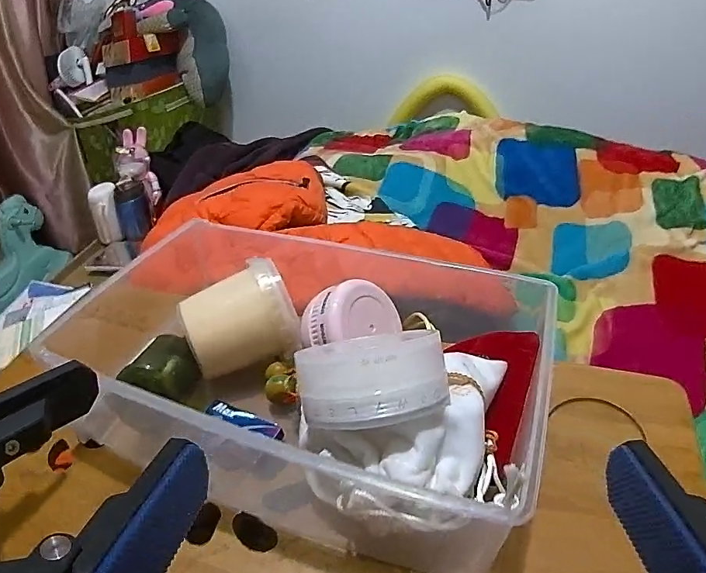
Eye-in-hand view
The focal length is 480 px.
* **sensor-to-surface at (305, 257) distance:** 32.0 cm
* **deeper of the white round container at (374, 379) and the green bottle at (160, 367):** the green bottle
* **the red cloth at (513, 376) distance to camera:** 22.7 cm
* **depth at the cream jar at (234, 325):** 27.2 cm
